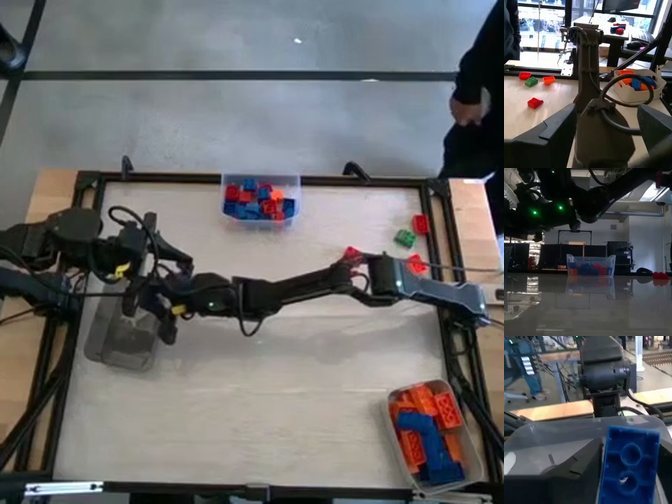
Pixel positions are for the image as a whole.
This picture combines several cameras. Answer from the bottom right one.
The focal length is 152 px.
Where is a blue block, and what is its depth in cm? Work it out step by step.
Location: (628, 463)
Edge pixels: (604, 464), (657, 470)
Size in pixels = sqrt((657 - 604)^2 + (470 - 464)^2) = 53 px
Real size: about 3.0 cm
Depth = focal length * real size / size in pixels = 152 * 3.0 / 53 = 8.6 cm
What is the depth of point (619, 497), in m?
0.085
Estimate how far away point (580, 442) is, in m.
0.247
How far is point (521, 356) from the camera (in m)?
1.584
